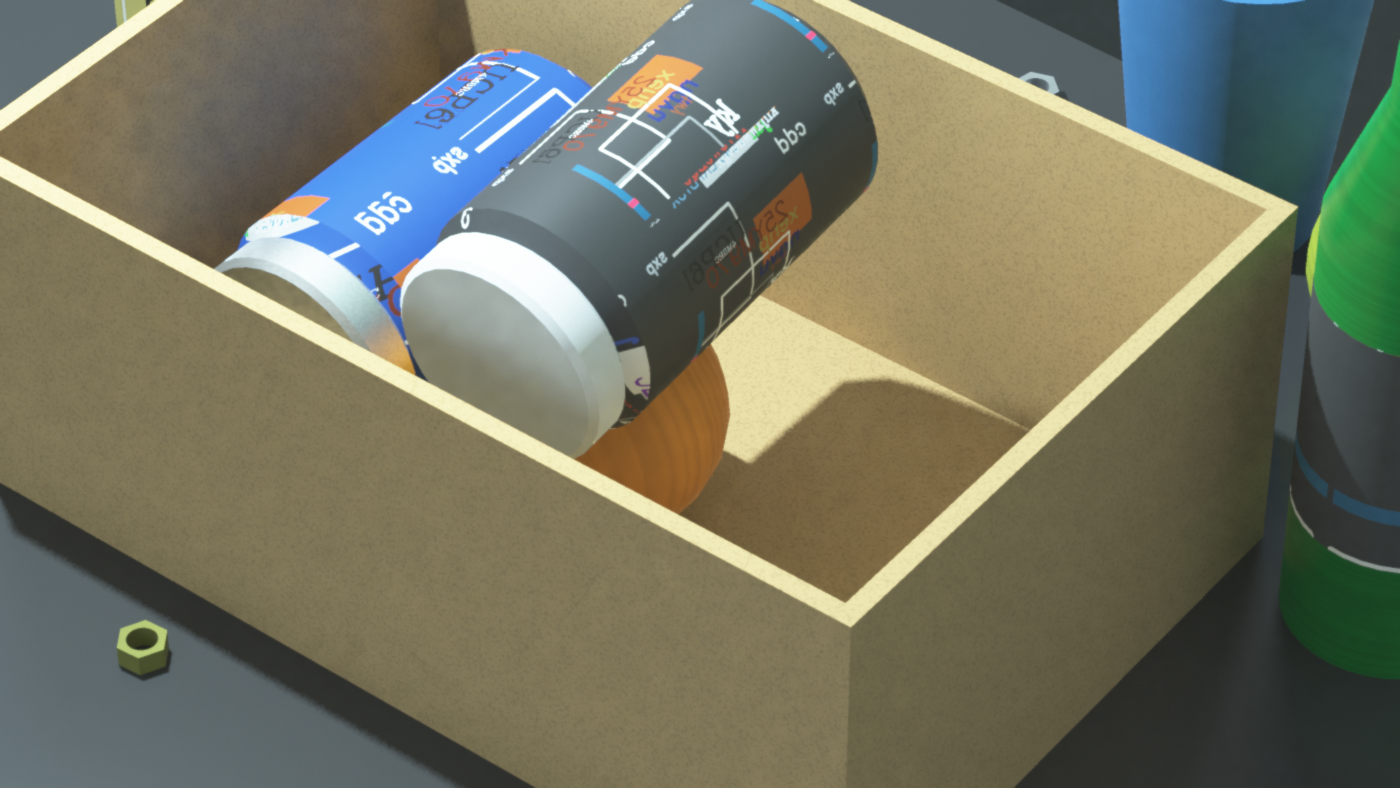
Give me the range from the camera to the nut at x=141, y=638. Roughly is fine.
1.3 meters
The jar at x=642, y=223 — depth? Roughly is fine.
1.3 meters
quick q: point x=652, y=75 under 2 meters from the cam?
yep
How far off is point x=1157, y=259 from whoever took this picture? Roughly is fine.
1.3 meters
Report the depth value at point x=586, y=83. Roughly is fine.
1.4 meters
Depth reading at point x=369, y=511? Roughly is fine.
1.3 meters
